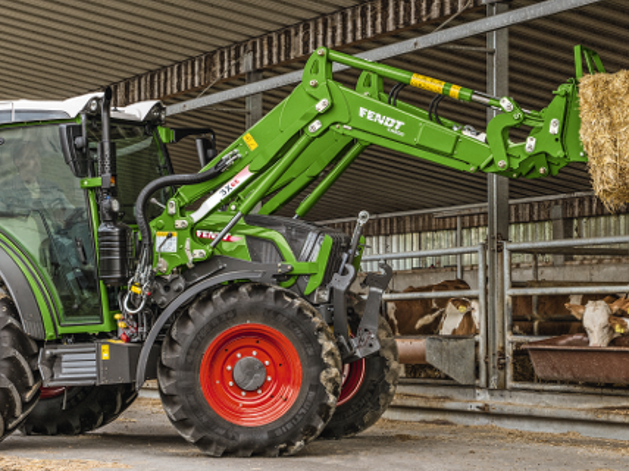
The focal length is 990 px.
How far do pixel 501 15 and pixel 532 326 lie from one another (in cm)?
310

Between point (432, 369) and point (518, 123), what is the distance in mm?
3820

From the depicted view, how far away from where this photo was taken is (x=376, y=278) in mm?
7106

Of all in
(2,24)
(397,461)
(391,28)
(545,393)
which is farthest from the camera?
(2,24)

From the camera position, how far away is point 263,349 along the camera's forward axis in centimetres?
632

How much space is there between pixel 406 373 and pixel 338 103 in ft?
12.3

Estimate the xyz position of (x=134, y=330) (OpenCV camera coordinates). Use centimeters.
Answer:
(-121, 64, 670)

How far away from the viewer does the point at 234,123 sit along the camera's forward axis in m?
16.8

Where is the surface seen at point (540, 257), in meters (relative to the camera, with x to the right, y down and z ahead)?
(4.34, 0.42, 18.88)

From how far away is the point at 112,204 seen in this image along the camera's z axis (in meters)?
6.65

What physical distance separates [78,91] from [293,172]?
8814mm

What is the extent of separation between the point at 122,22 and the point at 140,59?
1.44m

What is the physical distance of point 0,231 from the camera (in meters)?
6.92

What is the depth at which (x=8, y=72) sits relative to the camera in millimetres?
14082

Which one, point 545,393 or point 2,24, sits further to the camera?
point 2,24

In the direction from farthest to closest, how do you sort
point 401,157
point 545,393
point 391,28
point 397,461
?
point 401,157 → point 391,28 → point 545,393 → point 397,461

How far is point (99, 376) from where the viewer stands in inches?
257

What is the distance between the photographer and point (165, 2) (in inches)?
435

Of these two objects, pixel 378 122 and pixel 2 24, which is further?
pixel 2 24

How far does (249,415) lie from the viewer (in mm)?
6303

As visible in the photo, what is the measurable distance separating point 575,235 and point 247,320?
1444 cm

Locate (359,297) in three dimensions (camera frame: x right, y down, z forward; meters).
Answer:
(0.33, 0.46, 7.31)

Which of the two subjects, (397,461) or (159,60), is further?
(159,60)
